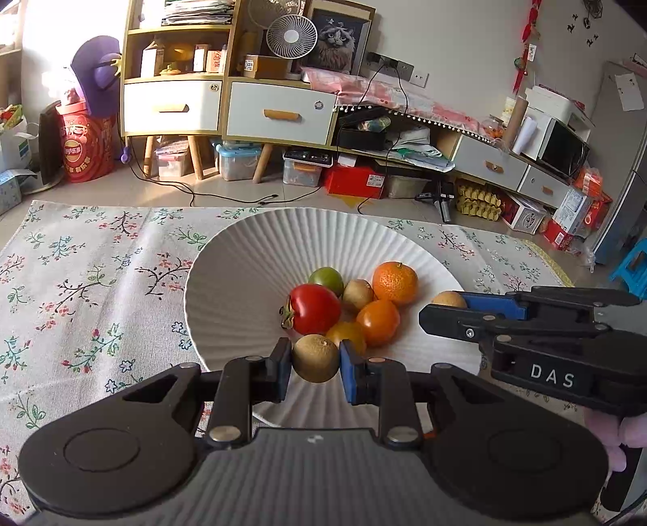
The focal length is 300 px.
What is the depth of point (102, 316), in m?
0.186
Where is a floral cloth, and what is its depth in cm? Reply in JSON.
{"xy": [81, 283], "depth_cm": 20.0}
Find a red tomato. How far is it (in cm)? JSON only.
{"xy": [316, 308], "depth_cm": 19.5}
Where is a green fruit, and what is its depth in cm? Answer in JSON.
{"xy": [326, 277], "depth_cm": 22.7}
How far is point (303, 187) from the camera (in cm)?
114.2
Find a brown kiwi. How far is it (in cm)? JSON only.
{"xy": [316, 357], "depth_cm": 13.4}
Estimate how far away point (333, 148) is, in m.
1.025
